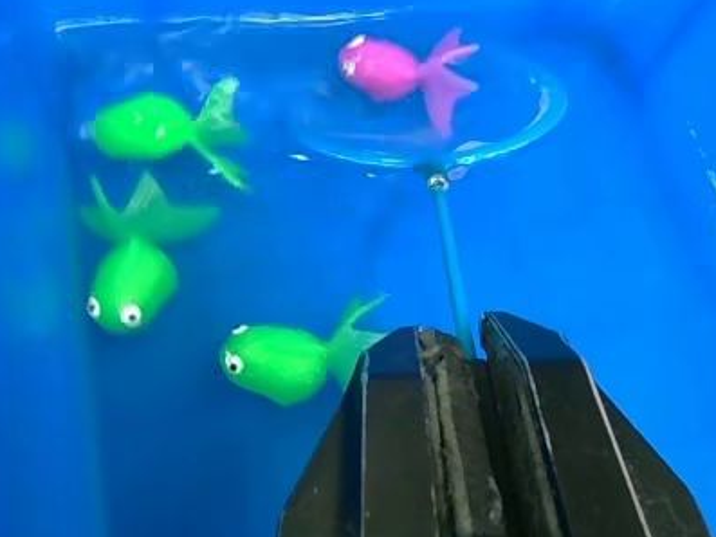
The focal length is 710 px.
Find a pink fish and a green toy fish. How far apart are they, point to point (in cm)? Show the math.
Pink fish: pixel (379, 67), depth ~ 19.8 cm
Green toy fish: pixel (134, 283), depth ~ 16.0 cm
Offset across the image ~ 8.1 cm
Depth offset = 19.8 - 16.0 = 3.8 cm
Straight-line distance = sqrt(offset across the image**2 + depth offset**2) = sqrt(8.1**2 + 3.8**2) = 8.9 cm
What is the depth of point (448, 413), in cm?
7.1
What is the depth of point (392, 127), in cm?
20.4
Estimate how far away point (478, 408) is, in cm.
7.5
